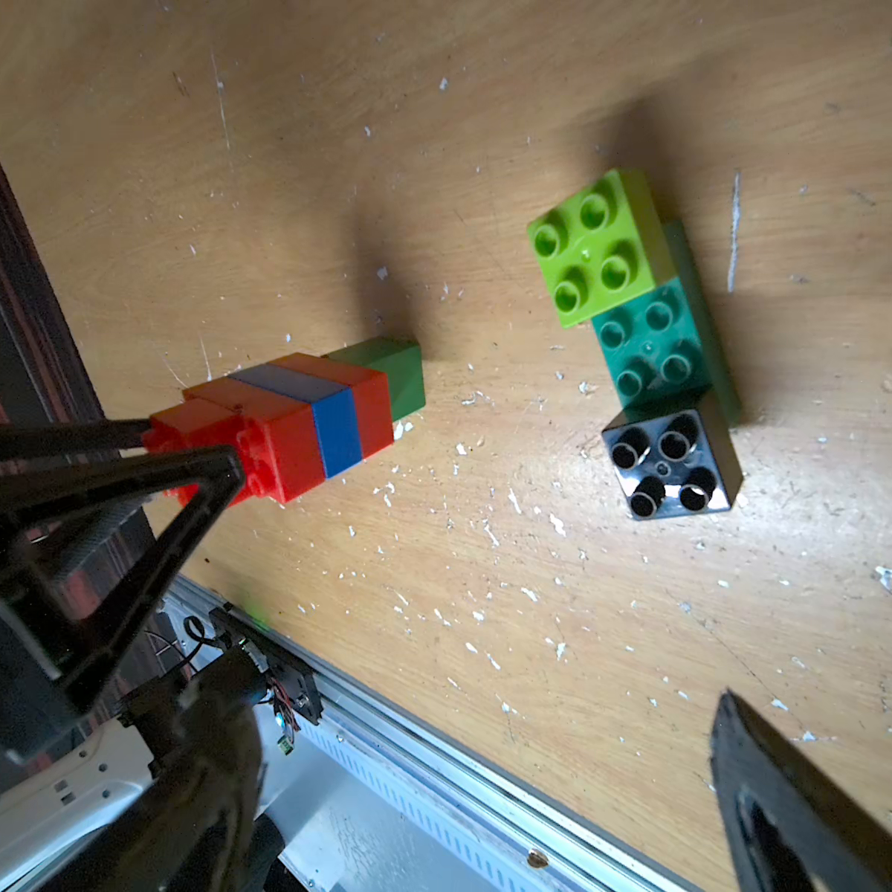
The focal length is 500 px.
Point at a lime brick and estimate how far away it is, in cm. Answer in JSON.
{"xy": [596, 243], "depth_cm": 14.0}
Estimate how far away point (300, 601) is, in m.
0.45
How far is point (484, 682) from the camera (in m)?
0.32
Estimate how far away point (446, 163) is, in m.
0.20
